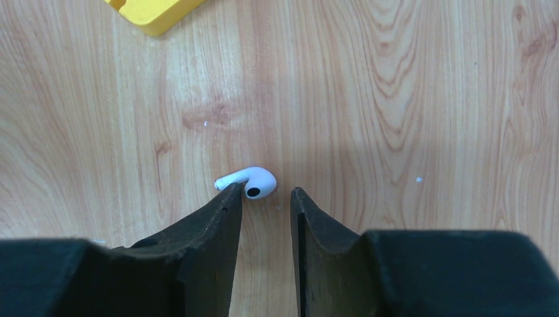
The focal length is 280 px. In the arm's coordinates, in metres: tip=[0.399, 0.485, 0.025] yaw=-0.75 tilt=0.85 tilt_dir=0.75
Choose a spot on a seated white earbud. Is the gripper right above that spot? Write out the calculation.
Seated white earbud: at (259, 178)
Where the gripper would land: (265, 190)
Error right in the image ≈ -0.003 m
Error up in the image ≈ 0.006 m
Image right, in the arm's axes = (cos(yaw), sin(yaw)) = (cos(-0.75), sin(-0.75)) = (0.732, -0.682)
Image up, in the arm's axes = (-sin(yaw), cos(yaw)) = (0.682, 0.732)
Move = error right × image right + error up × image up = -0.003 × (0.732, -0.682) + 0.006 × (0.682, 0.732) = (0.002, 0.006) m
Target = tip + move = (0.399, 0.485) + (0.002, 0.006) = (0.401, 0.491) m
Distance to move = √(0.002² + 0.006²) = 0.006 m
Lined up (within 0.02 m)? 0.006 < 0.02, so yes
